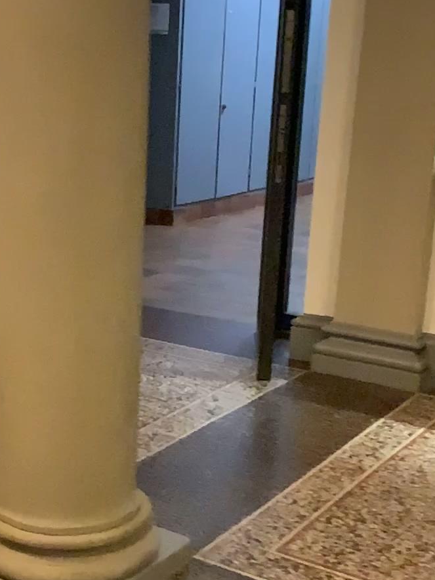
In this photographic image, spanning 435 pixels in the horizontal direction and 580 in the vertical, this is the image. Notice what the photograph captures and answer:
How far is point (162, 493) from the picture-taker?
11.3ft

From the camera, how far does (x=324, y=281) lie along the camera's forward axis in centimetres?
487

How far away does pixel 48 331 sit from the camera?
2.58 metres

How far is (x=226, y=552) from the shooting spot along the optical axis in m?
3.04

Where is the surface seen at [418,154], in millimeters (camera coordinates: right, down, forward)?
(850, -575, 4610)

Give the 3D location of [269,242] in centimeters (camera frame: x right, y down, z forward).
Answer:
(24, -22, 492)

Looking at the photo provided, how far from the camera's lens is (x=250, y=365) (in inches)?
188

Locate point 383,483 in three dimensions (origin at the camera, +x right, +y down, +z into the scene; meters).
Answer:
(0.57, 0.66, 3.62)

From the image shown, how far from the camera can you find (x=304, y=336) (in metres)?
4.96

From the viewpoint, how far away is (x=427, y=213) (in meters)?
4.66

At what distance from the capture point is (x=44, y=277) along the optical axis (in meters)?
2.56

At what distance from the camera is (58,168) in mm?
2485
